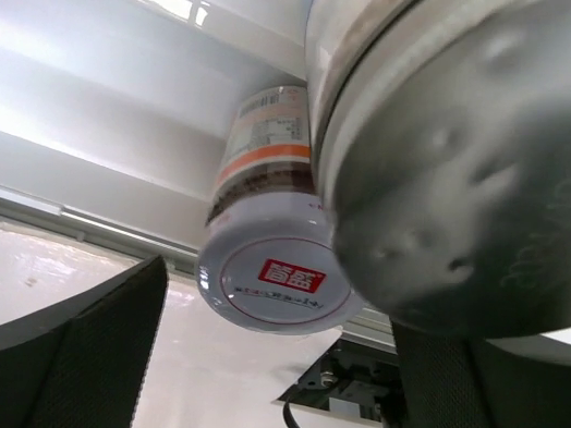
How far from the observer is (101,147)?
0.220 meters

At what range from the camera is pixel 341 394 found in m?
0.380

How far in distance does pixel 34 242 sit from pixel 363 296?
26.3 centimetres

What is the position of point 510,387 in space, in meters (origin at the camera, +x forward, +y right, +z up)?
(0.065, 0.035, -0.027)

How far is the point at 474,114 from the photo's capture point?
0.041 m

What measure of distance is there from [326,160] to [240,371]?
0.338 metres

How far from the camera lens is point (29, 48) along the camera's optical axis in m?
0.189

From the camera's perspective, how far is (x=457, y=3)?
0.039 m

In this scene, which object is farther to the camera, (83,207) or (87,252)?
(87,252)

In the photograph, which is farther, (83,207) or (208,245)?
(83,207)

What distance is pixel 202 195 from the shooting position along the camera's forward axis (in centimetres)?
24.0

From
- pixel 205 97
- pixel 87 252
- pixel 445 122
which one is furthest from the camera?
pixel 87 252

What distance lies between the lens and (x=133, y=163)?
227 mm

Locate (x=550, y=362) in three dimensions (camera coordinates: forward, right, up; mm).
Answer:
(60, 39, -22)

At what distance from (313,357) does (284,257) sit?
232 millimetres

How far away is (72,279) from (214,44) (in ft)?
0.626

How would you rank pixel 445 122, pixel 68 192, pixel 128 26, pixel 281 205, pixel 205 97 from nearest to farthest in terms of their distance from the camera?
pixel 445 122, pixel 281 205, pixel 128 26, pixel 205 97, pixel 68 192

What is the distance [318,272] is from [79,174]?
148 millimetres

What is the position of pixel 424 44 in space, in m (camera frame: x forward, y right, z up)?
(0.039, 0.013, 0.016)

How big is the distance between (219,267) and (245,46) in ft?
0.335

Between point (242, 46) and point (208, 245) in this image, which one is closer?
point (208, 245)

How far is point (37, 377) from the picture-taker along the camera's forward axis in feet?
0.249

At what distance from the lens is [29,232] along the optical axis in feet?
0.861
